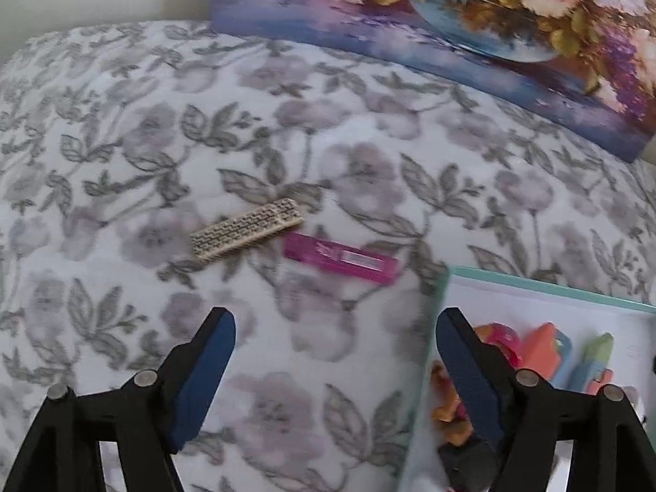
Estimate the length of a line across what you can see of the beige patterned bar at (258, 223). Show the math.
Real size ~ 8.4 cm
Edge pixels: (192, 250), (300, 207)
Size in pixels = sqrt((300 - 192)**2 + (250 - 207)**2) = 116 px
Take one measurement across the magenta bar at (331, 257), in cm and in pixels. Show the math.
Real size ~ 8.2 cm
Edge pixels: (284, 245), (398, 274)
Size in pixels = sqrt((398 - 284)**2 + (274 - 245)**2) = 118 px
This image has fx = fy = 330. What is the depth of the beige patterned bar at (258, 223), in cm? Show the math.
Depth = focal length * real size / size in pixels = 330 * 8.4 / 116 = 23.9 cm
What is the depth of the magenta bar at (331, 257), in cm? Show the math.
Depth = focal length * real size / size in pixels = 330 * 8.2 / 118 = 22.9 cm
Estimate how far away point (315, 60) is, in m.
0.325
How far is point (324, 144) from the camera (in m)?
0.277
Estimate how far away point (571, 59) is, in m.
0.256
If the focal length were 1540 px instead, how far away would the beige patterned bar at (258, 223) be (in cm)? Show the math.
Depth = focal length * real size / size in pixels = 1540 * 8.4 / 116 = 111.5 cm
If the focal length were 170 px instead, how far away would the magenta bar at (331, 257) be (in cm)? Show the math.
Depth = focal length * real size / size in pixels = 170 * 8.2 / 118 = 11.8 cm
